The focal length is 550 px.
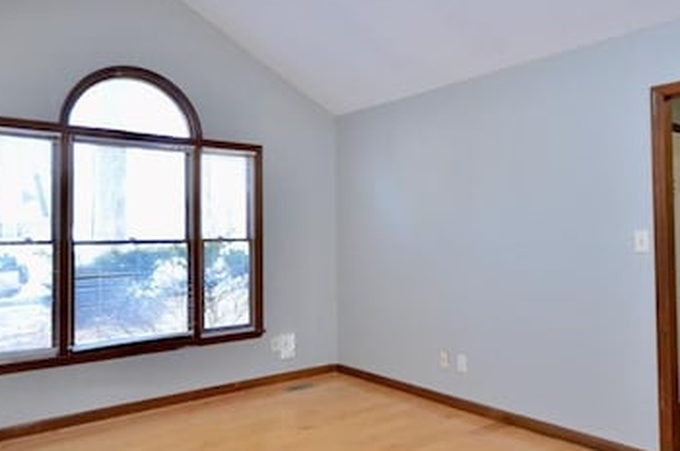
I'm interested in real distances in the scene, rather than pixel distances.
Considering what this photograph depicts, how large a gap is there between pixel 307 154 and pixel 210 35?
132 centimetres

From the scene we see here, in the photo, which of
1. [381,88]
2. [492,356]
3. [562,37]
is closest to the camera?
[562,37]

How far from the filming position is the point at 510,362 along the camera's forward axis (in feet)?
12.4

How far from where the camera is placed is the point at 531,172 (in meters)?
3.62

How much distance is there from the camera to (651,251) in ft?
9.72

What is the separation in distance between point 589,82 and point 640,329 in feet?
4.88

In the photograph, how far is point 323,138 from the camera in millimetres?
5314

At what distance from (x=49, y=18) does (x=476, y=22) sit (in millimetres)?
2893

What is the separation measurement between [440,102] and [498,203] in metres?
1.00

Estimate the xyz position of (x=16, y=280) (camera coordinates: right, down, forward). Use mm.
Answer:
(-2123, 362, 3813)

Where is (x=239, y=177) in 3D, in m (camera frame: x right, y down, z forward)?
(-0.85, -0.42, 4.85)

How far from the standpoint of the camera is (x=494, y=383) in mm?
3884

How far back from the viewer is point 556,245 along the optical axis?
11.3 feet

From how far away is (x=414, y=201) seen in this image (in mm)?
4547

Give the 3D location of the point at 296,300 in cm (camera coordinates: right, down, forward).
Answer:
(-38, 68, 511)

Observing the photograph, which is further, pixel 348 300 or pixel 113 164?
pixel 348 300

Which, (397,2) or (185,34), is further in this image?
(185,34)

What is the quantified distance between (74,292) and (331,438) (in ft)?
6.68

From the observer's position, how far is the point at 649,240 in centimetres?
297

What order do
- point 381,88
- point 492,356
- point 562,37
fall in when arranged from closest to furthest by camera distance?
point 562,37, point 492,356, point 381,88

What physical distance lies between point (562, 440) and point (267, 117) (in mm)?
3432

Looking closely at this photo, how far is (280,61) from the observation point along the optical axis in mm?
4782
